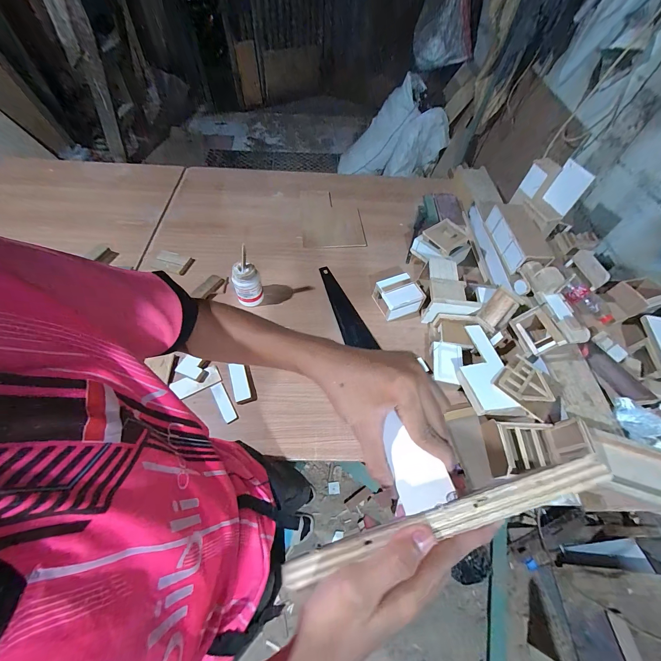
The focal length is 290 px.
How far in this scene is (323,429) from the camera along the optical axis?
0.72 m

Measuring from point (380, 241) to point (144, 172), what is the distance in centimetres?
107.8

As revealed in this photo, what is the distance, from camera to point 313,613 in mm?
192

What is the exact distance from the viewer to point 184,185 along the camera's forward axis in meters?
1.26

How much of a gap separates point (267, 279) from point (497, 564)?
1.46 metres

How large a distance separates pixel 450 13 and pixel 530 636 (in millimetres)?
3364

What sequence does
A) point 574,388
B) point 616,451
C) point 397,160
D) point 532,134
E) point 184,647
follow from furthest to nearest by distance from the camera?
1. point 397,160
2. point 532,134
3. point 574,388
4. point 616,451
5. point 184,647

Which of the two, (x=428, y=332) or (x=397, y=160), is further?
(x=397, y=160)

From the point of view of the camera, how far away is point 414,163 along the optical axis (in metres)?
2.22

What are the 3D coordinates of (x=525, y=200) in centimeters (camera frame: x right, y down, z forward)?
(72.9, -48.5, 108.6)

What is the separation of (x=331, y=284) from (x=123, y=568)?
86.6 centimetres

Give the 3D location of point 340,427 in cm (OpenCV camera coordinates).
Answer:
(2.4, 24.0, 72.2)

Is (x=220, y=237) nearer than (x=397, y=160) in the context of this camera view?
Yes

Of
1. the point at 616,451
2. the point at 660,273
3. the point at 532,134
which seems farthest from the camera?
the point at 532,134

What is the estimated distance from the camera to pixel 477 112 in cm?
182.5

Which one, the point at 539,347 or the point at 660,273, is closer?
the point at 539,347

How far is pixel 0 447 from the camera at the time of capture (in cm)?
15.8

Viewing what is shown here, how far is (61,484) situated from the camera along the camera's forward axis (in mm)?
175

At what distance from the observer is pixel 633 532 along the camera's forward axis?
3.712ft

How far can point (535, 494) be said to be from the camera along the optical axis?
20.0 centimetres

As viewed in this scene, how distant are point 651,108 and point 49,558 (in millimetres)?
1847

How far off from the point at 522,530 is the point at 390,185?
159.3 centimetres

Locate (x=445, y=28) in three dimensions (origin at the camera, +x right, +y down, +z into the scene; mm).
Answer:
(772, -2027, 1951)
